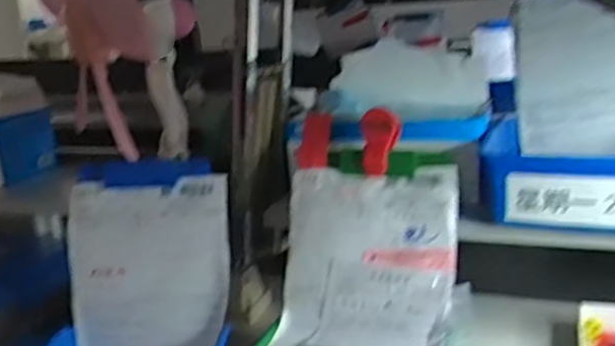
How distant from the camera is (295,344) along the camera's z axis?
54.6cm

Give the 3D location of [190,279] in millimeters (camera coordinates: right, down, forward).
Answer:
(-102, 93, 586)

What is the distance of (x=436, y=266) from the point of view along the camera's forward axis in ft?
1.798

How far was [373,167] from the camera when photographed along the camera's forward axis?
588 mm

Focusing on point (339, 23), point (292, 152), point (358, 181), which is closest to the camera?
point (358, 181)

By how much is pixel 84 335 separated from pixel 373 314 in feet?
0.857

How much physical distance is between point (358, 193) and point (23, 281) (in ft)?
1.184

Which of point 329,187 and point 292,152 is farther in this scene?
point 292,152

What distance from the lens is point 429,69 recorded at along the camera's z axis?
27.02 inches

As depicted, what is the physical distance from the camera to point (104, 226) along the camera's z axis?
59.6 centimetres

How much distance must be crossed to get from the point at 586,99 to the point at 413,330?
1.047 ft

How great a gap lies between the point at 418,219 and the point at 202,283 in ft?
0.641

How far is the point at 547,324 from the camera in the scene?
2.216ft

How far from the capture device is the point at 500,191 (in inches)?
21.74

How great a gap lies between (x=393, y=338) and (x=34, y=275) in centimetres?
39.2

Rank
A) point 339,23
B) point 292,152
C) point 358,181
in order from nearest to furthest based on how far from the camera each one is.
1. point 358,181
2. point 292,152
3. point 339,23

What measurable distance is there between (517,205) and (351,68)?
0.255 m

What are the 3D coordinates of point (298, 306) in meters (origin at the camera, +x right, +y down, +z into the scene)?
(-0.008, 0.115, 0.574)

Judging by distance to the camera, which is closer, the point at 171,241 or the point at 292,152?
the point at 171,241

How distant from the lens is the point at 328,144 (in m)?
0.622

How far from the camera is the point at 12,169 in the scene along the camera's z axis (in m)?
0.821

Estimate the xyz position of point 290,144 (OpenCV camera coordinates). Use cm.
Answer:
(-1.7, -2.8, 66.8)

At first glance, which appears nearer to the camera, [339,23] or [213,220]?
[213,220]
